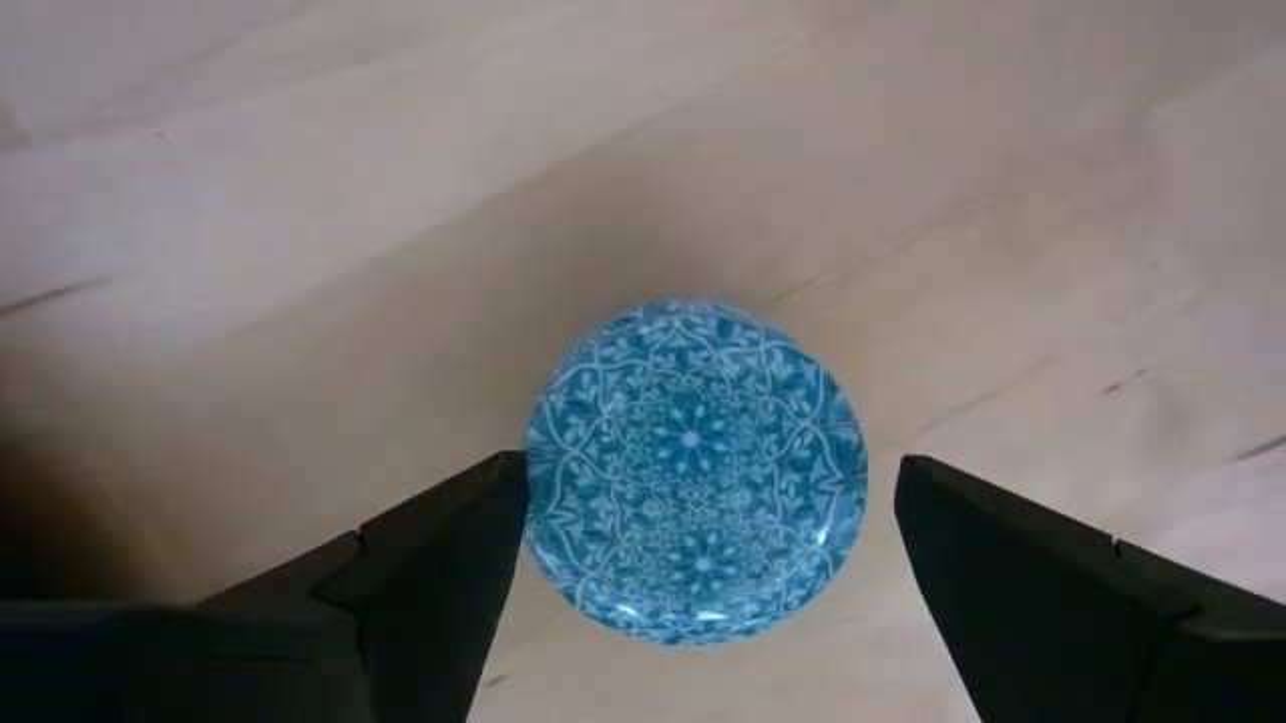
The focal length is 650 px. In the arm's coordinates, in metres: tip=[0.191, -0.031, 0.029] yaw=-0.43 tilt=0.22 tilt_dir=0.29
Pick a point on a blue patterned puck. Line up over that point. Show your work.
Blue patterned puck: pixel (692, 472)
Spot straight below the gripper: (703, 472)
Error right in the picture: about -0.002 m
Error up in the picture: about -0.001 m
Picture right, in the arm's axes = (cos(yaw), sin(yaw)) = (cos(-0.43), sin(-0.43)) = (0.909, -0.417)
Picture up, in the arm's axes = (-sin(yaw), cos(yaw)) = (0.417, 0.909)
Move = error right * picture right + error up * picture up = -0.002 * (0.909, -0.417) + (-0.001) * (0.417, 0.909) = (-0.002, 0.000) m
Goal = tip + move = (0.191, -0.031) + (-0.002, 0.000) = (0.189, -0.031) m
Distance to move = sqrt((-0.002)^2 + 0.000^2) = 0.002 m
Lined up to begin with (within 0.02 m)? 0.002 < 0.02, so yes
